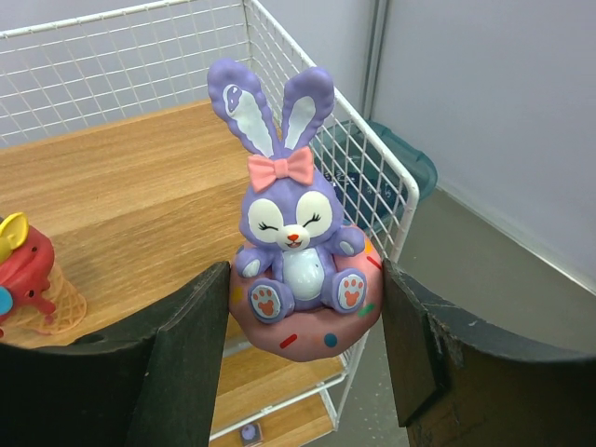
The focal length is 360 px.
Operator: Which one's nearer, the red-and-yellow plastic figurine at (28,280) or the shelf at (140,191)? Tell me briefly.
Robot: The red-and-yellow plastic figurine, by the look of it.
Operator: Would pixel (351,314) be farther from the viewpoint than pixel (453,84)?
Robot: No
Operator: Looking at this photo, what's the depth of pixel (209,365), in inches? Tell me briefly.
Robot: Depth: 4 inches.
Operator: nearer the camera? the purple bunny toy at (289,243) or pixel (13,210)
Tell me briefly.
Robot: The purple bunny toy at (289,243), it seems.
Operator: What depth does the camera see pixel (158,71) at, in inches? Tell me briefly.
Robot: Close to 20 inches.
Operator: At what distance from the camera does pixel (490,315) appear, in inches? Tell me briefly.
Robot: I'd estimate 23 inches.
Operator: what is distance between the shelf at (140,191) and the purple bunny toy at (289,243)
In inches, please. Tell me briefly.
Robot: Roughly 5 inches in a straight line.
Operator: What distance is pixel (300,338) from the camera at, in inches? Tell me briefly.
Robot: It's about 5 inches away.
